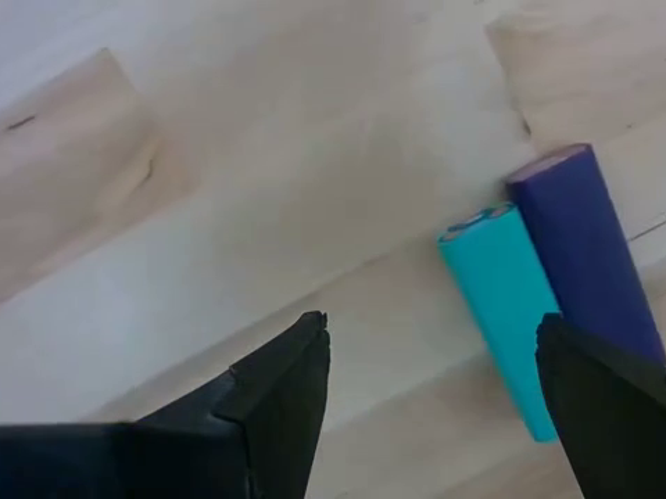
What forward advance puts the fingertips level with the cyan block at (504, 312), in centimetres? Roughly 2.1 cm.
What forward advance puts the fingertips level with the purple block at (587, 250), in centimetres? Roughly 2.4 cm.
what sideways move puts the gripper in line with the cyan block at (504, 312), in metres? About 0.022 m to the right, I think.
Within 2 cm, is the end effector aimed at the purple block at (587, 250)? No
